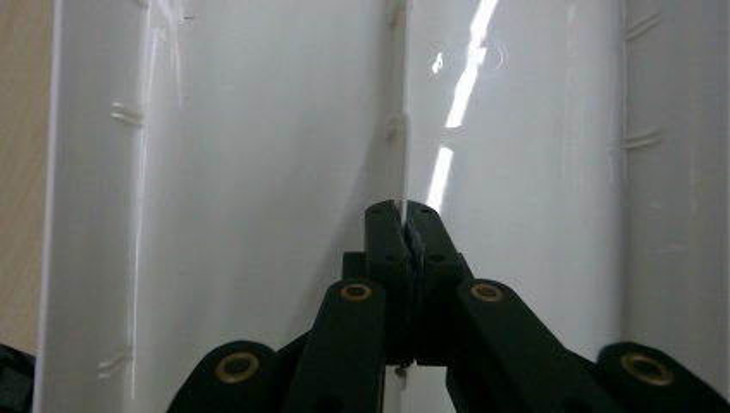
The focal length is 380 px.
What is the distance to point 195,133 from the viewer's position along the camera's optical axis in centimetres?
17.0

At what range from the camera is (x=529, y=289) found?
0.176 meters

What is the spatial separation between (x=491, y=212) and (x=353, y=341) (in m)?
0.133

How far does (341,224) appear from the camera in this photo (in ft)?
0.567

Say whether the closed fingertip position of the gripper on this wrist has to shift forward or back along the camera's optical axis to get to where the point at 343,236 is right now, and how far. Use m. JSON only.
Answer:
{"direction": "forward", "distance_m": 0.059}

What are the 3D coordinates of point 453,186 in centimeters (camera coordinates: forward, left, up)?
(17.5, -4.1, 0.9)

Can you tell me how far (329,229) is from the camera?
172 mm

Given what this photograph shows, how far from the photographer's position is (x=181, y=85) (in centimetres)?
17.0

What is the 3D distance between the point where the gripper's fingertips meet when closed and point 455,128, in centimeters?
8.3

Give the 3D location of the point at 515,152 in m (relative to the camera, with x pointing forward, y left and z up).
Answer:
(0.178, -0.072, 0.026)

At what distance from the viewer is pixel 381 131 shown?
175mm

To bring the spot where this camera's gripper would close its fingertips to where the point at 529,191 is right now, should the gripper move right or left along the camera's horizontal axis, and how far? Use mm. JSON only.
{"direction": "right", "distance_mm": 69}

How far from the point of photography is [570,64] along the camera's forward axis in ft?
0.592

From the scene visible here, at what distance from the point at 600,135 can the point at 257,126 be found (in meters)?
0.164

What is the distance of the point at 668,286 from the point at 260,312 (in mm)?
178

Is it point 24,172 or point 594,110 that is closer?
point 594,110

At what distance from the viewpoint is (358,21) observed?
0.575ft

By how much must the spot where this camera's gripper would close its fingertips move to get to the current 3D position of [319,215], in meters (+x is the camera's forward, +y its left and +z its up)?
(0.059, 0.031, 0.003)

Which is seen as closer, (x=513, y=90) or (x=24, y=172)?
(x=513, y=90)

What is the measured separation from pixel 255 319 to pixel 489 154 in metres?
0.133

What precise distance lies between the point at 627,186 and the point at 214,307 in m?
0.202

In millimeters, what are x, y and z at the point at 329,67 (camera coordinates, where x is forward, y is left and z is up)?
(175, 17, 65)

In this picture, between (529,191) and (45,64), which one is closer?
(529,191)

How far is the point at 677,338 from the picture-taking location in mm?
151

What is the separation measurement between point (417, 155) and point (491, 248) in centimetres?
5.6
